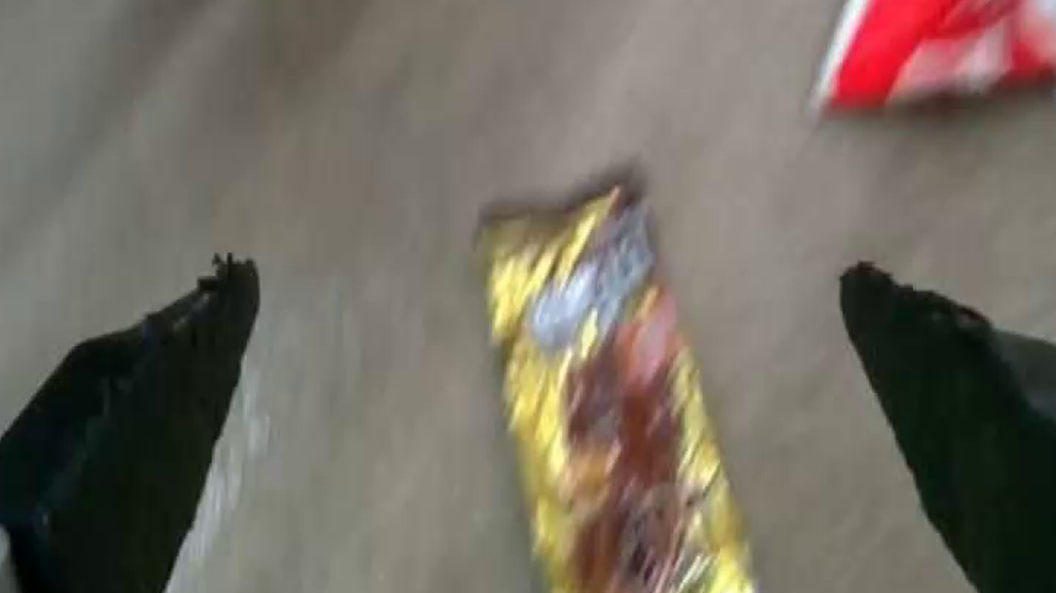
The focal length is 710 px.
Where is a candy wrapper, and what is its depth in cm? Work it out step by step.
Position in the image: (631, 462)
Opposite edges: (524, 493), (718, 454)
Size in the image = sqrt((718 - 524)^2 + (493 - 454)^2) = 198 px
Actual size ≈ 7.4 cm
Depth = focal length * actual size / size in the image = 710 * 7.4 / 198 = 26.5 cm
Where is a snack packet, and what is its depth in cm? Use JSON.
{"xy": [973, 12], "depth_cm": 30.2}
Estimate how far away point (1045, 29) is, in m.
0.291
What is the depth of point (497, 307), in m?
0.311
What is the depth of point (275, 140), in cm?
38.4
